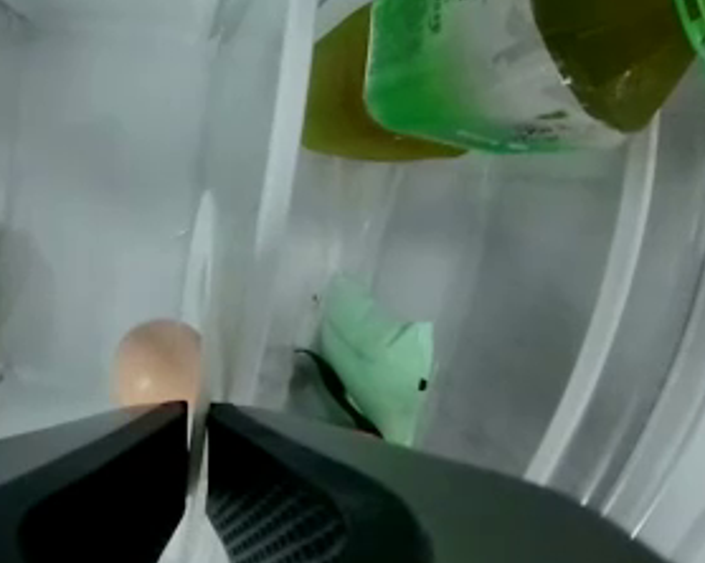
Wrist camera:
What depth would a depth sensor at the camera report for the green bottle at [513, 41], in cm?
12.0 cm

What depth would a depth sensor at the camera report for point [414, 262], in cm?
44.4 cm

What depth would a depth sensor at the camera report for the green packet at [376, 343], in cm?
31.7 cm

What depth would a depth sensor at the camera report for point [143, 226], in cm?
33.6 cm

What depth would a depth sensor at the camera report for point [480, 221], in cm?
46.3 cm

